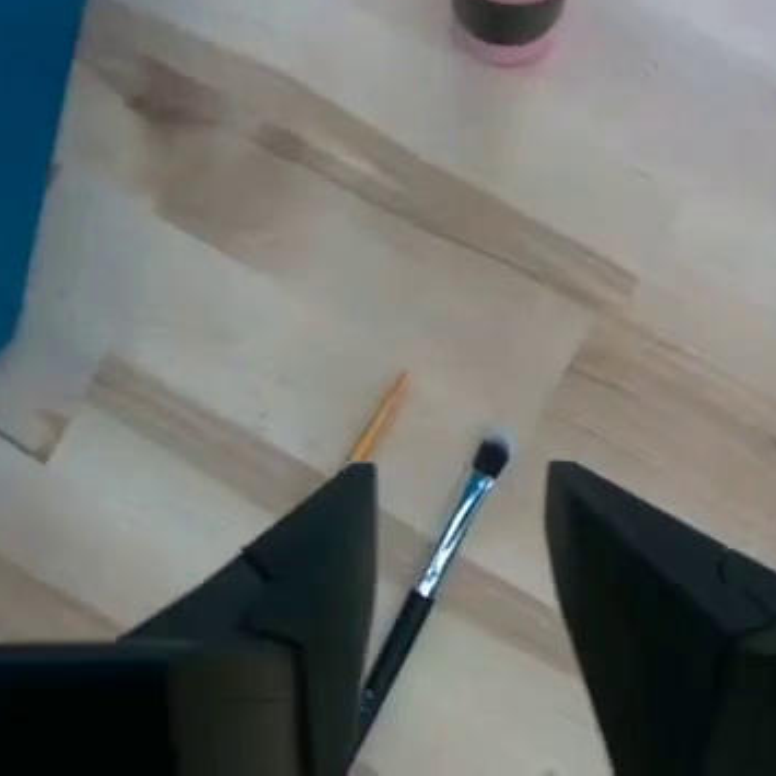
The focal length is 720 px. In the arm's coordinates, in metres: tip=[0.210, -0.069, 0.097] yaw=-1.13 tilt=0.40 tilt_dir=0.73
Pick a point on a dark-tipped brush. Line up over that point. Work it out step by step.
Dark-tipped brush: at (466, 497)
Spot straight below the gripper: (487, 446)
Error right in the image: about -0.006 m
Error up in the image: about -0.016 m
Image right, in the arm's axes = (cos(yaw), sin(yaw)) = (cos(-1.13), sin(-1.13)) = (0.427, -0.904)
Image up, in the arm's axes = (-sin(yaw), cos(yaw)) = (0.904, 0.427)
Move = error right * image right + error up * image up = -0.006 * (0.427, -0.904) + (-0.016) * (0.904, 0.427) = (-0.017, -0.001) m
Target = tip + move = (0.210, -0.069) + (-0.017, -0.001) = (0.193, -0.070) m
Distance to move = sqrt((-0.017)^2 + (-0.001)^2) = 0.017 m
Lined up before moving (within 0.02 m)? 0.017 < 0.02, so yes
